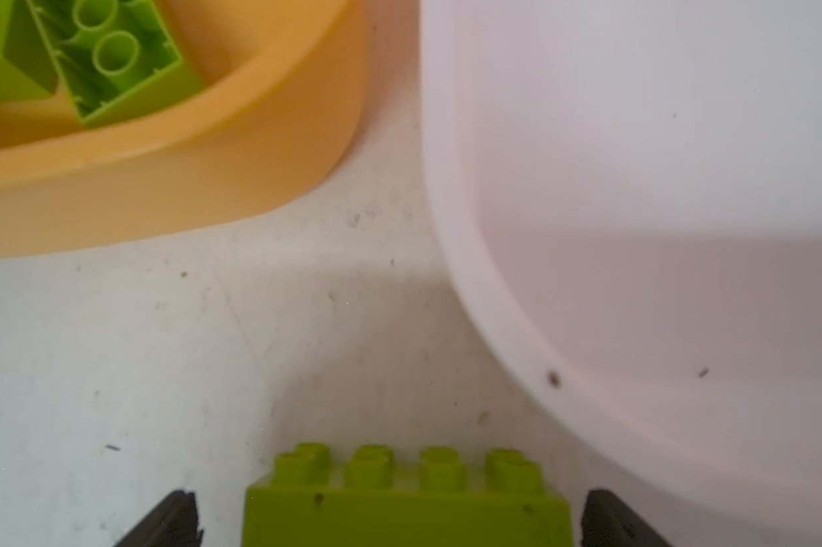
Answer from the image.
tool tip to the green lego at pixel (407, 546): 0.01m
